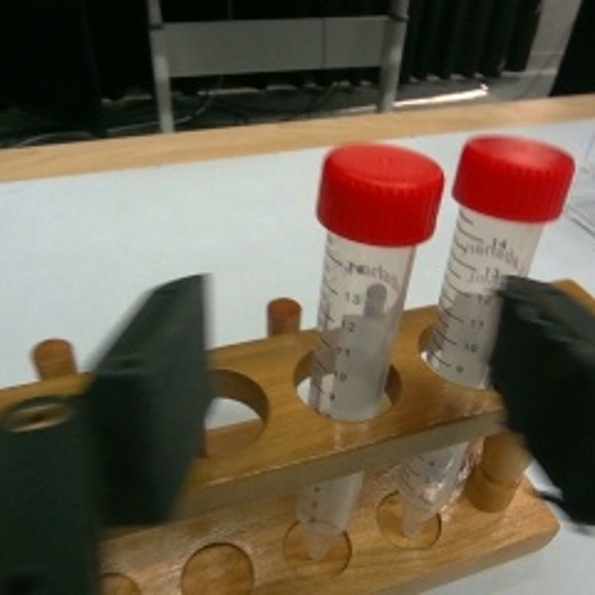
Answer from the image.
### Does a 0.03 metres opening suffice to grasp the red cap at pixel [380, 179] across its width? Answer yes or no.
Yes

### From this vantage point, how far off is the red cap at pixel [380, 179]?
The camera is 0.086 metres from the red cap at pixel [380, 179].

